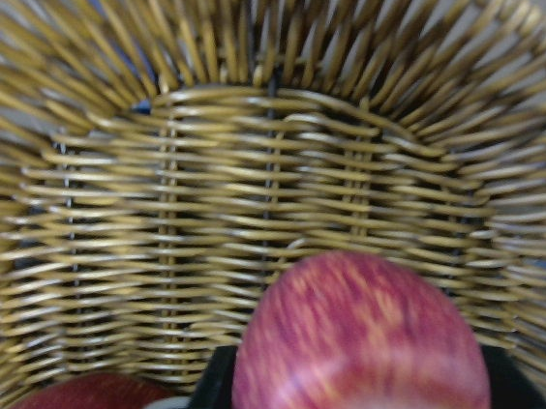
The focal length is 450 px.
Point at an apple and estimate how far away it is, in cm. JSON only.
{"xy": [358, 357], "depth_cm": 9.7}
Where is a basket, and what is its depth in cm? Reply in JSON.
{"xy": [203, 136], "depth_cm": 14.5}
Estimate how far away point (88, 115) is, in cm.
13.8
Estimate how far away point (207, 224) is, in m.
0.154
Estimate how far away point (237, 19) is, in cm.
11.9
